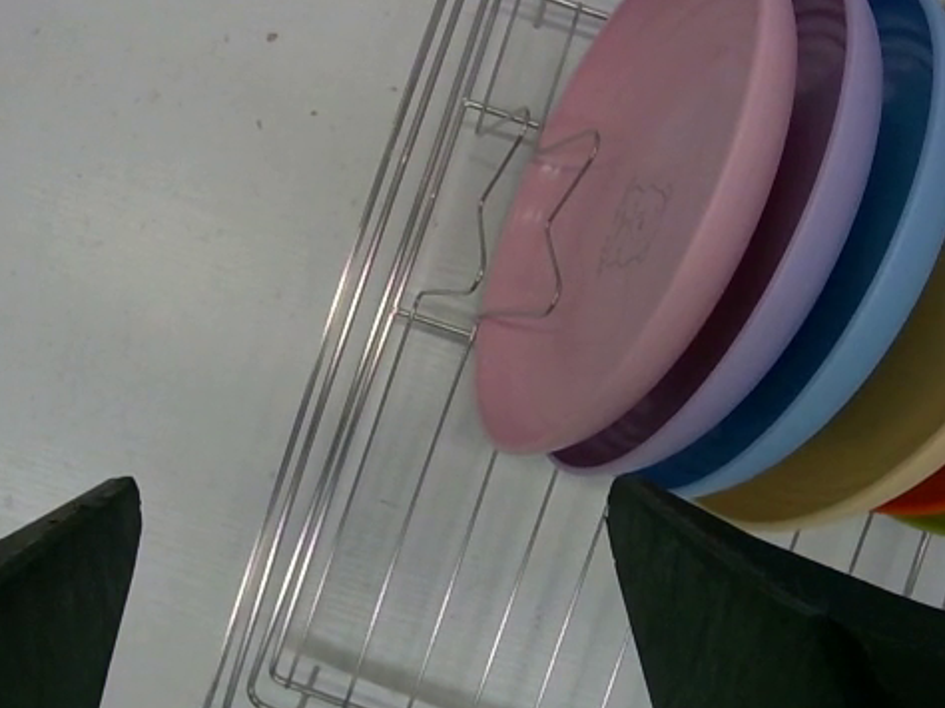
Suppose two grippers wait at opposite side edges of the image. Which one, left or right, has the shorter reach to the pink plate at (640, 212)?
right
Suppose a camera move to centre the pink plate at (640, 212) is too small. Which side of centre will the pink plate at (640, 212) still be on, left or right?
right
